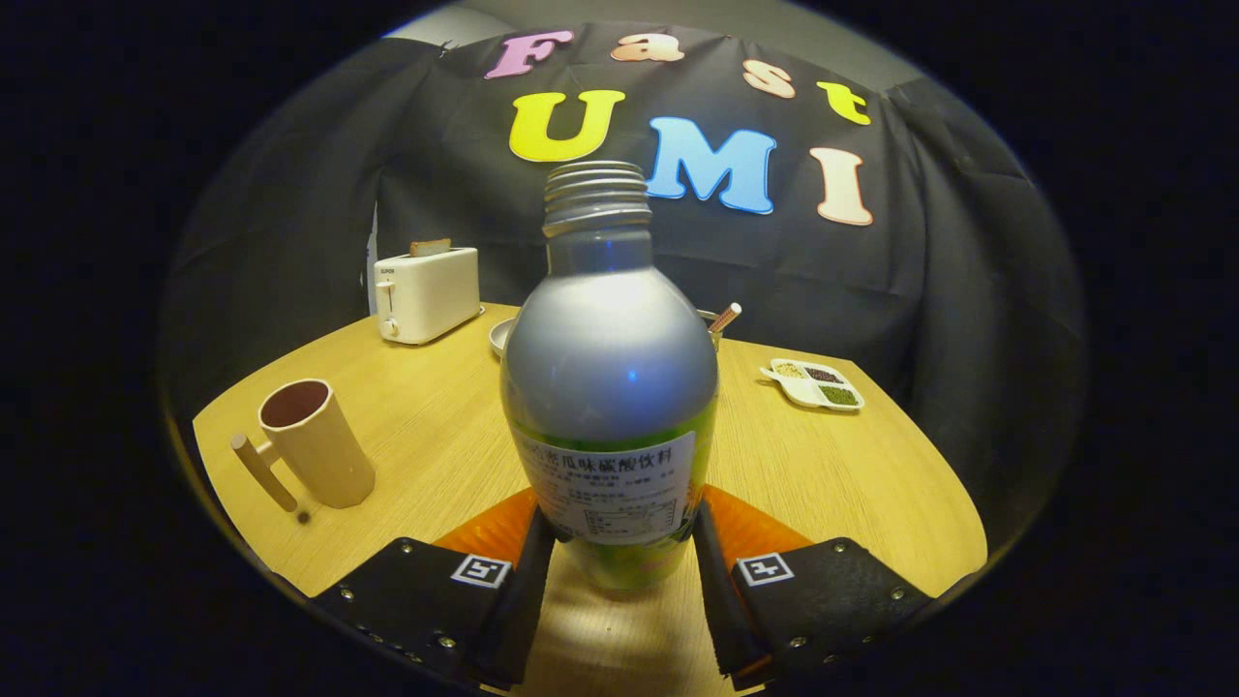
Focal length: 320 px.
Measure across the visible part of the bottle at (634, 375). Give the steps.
Real size ≈ 5.8 cm
Endpoints: (501, 356), (719, 388)
Size in pixels = √((719 − 501)² + (388 − 356)²) = 220 px
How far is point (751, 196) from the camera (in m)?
0.583
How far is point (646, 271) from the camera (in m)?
0.079
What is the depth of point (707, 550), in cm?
8.8
